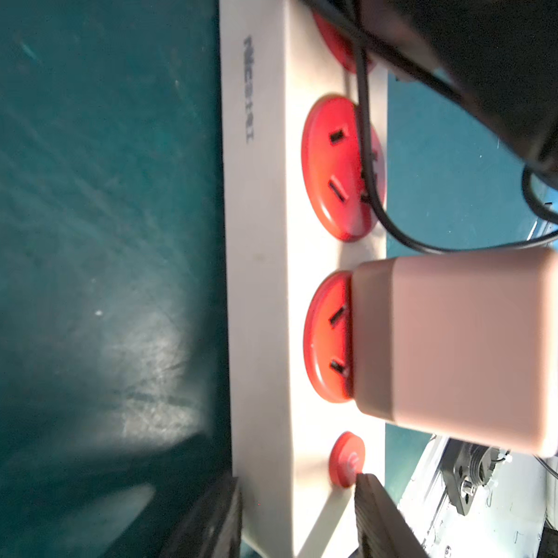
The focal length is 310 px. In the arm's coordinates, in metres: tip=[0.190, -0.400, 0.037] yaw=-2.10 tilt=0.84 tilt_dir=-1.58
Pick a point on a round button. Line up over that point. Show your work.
Round button: pixel (347, 459)
Spot straight below the gripper: (300, 474)
Error right in the image: about 0.008 m
Error up in the image: about 0.006 m
Image right, in the arm's axes = (cos(yaw), sin(yaw)) = (cos(-2.10), sin(-2.10)) = (-0.505, -0.863)
Image up, in the arm's axes = (-sin(yaw), cos(yaw)) = (0.863, -0.505)
Move = error right * image right + error up * image up = 0.008 * (-0.505, -0.863) + 0.006 * (0.863, -0.505) = (0.001, -0.010) m
New position = tip + move = (0.190, -0.400) + (0.001, -0.010) = (0.191, -0.410) m
Length of the move = sqrt(0.001^2 + (-0.010)^2) = 0.010 m
Lined up to begin with (within 0.02 m)? 0.010 < 0.02, so yes
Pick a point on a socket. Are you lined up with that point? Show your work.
Socket: pixel (329, 335)
Spot straight below the gripper: (300, 474)
Error right in the image: about 0.001 m
Error up in the image: about 0.042 m
Image right, in the arm's axes = (cos(yaw), sin(yaw)) = (cos(-2.10), sin(-2.10)) = (-0.505, -0.863)
Image up, in the arm's axes = (-sin(yaw), cos(yaw)) = (0.863, -0.505)
Move = error right * image right + error up * image up = 0.001 * (-0.505, -0.863) + 0.042 * (0.863, -0.505) = (0.036, -0.022) m
New position = tip + move = (0.190, -0.400) + (0.036, -0.022) = (0.226, -0.422) m
Length of the move = sqrt(0.036^2 + (-0.022)^2) = 0.042 m
Lined up (within 0.02 m)? 0.042 >= 0.02, so no
